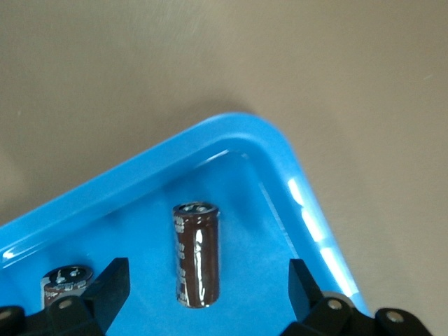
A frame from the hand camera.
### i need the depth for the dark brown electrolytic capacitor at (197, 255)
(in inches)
Roughly 6.5 in.

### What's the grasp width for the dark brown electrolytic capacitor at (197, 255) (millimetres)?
I'd estimate 25 mm.

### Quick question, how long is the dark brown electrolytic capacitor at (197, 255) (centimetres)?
Probably 6.6 cm.

